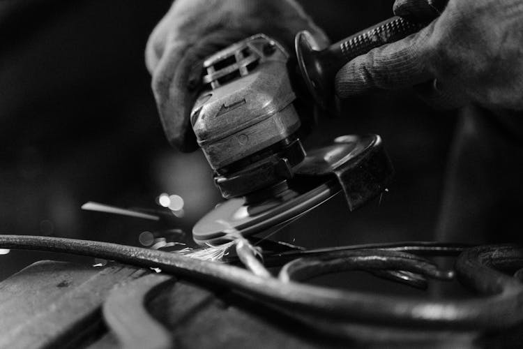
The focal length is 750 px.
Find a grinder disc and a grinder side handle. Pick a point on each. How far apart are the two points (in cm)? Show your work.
Grinder disc: pixel (304, 189), depth ≈ 45.1 cm
Grinder side handle: pixel (342, 54), depth ≈ 48.2 cm
Offset in the image plane ≈ 9.0 cm
Depth offset = 48.2 - 45.1 = 3.1 cm
Distance = √(offset in the image plane² + depth offset²) = √(9.0² + 3.1²) = 9.5 cm
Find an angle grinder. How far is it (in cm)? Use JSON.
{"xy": [272, 141], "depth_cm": 45.2}
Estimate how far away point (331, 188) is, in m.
0.443
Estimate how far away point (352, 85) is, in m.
0.477
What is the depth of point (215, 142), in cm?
45.6
